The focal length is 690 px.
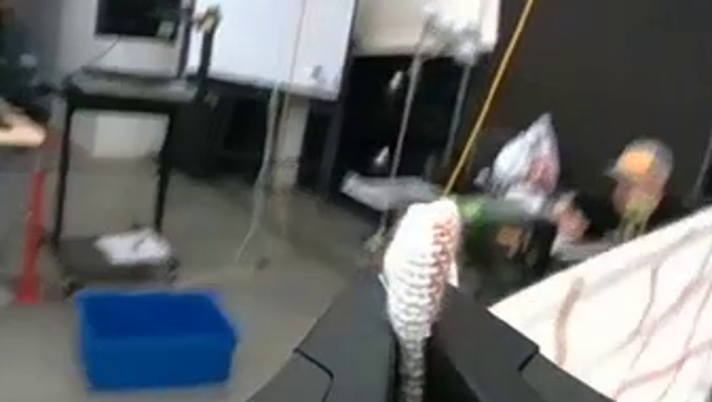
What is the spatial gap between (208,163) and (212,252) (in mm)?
1495

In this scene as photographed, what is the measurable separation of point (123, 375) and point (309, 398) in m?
2.663

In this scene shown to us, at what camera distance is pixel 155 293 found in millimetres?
2810

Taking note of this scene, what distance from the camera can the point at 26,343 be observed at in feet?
8.779

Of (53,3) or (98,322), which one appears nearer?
(98,322)

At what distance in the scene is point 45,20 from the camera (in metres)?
4.454

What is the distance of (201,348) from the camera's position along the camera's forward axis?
261.6 cm

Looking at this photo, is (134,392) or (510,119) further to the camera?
(510,119)

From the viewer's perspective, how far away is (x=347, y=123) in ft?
17.075

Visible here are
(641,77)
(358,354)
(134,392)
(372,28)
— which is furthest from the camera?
(372,28)

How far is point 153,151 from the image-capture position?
505.2cm

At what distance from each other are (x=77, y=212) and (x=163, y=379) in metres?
1.647

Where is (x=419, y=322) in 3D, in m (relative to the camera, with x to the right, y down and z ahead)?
(0.008, 0.015, 0.084)

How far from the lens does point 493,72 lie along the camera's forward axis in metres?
4.196

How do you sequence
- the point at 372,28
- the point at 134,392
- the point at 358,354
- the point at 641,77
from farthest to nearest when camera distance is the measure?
the point at 372,28 > the point at 641,77 > the point at 134,392 > the point at 358,354

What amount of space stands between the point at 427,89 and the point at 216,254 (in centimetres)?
179.3

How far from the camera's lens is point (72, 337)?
2.810 metres

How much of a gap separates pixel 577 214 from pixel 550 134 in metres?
0.898

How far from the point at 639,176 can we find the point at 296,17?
2733 mm

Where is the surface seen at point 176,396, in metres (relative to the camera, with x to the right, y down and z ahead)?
(-0.680, 0.737, 2.569)

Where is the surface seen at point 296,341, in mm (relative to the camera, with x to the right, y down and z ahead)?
(-277, 646, 3166)

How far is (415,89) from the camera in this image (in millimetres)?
4677

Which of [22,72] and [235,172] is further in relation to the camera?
[235,172]
